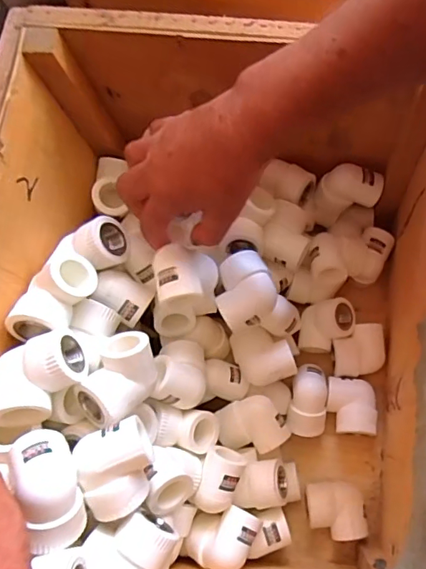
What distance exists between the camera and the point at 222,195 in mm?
323

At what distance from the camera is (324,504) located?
0.431 metres

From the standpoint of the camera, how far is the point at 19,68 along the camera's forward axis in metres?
0.378

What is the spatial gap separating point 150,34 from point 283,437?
0.352 m

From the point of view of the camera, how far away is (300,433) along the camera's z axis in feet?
1.499

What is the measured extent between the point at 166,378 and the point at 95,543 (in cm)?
12.4

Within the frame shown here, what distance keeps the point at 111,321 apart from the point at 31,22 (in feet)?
0.754

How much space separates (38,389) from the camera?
34.5 centimetres

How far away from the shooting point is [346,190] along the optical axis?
45.7cm

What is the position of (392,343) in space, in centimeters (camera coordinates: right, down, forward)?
(19.6, 6.6, 47.7)

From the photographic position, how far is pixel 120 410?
357 millimetres

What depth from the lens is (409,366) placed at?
38.2cm

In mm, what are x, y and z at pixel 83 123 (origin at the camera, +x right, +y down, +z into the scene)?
(-105, -139, 451)

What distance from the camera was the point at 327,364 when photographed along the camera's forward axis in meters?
0.501

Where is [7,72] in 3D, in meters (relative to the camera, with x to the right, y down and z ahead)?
(-0.139, -0.149, 0.378)

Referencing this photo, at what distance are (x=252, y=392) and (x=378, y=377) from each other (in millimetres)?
139

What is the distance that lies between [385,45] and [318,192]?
0.247m
